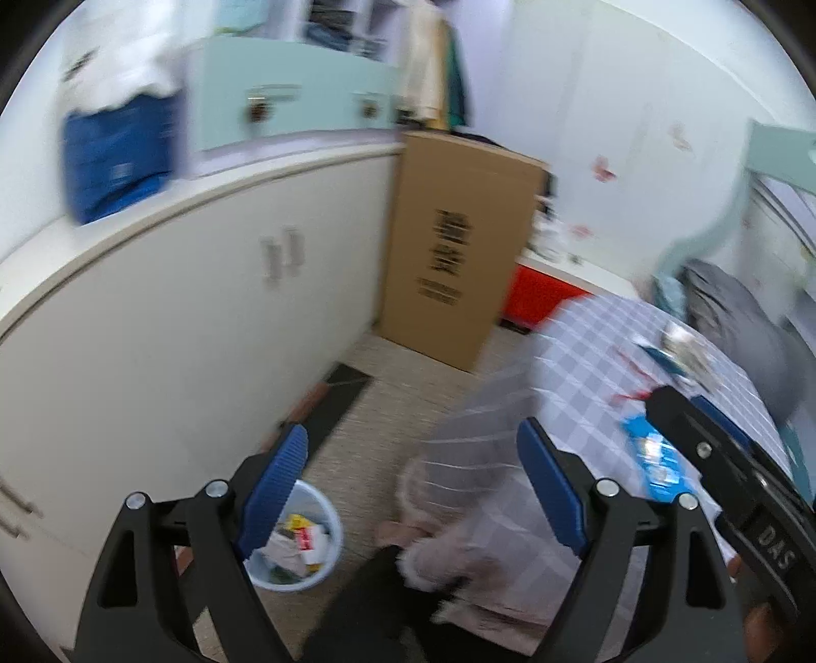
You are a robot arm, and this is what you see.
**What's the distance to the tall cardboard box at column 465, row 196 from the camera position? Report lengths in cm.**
Roughly 85.5 cm from the viewpoint.

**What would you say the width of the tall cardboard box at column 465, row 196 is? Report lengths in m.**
I'd estimate 0.426 m.

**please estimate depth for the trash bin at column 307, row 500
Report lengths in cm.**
Its depth is about 59.5 cm.

